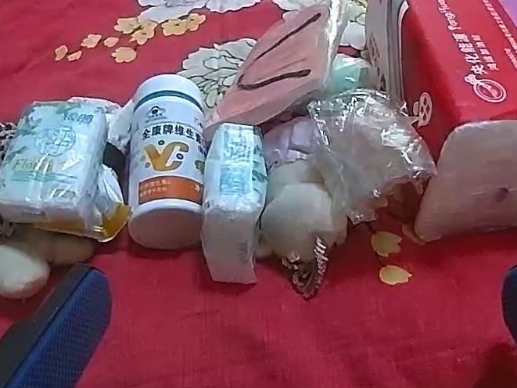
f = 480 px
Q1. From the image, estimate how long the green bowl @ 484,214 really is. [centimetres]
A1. This image doesn't seem to have a green bowl in it.

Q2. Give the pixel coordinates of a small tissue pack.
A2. 237,200

